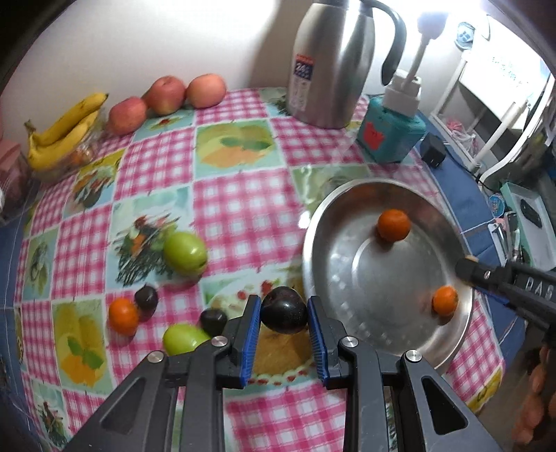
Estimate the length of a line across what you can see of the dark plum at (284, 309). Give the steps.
True span ≈ 2.8 cm
Endpoints: (284, 285), (284, 334)
Apparent span = 334 - 285 = 49 px
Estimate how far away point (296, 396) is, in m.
0.165
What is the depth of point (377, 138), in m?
0.268
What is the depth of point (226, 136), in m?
0.283
